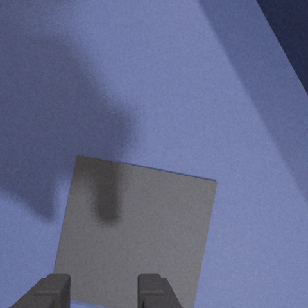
| the tile @ <132, 231> camera range | 20.6 cm. |
| estimated 3D distance, pixel <200, 257> to the tile @ <132, 231> | 3.8 cm. |
| camera-to-pixel <27, 67> distance | 21.0 cm. |
| Euclidean distance pixel <111, 6> to pixel <245, 145> | 10.6 cm. |
| pixel <277, 103> depth estimate | 21.1 cm. |
| pixel <111, 6> camera depth | 21.1 cm. |
| lens-to-pixel <47, 55> distance | 21.0 cm. |
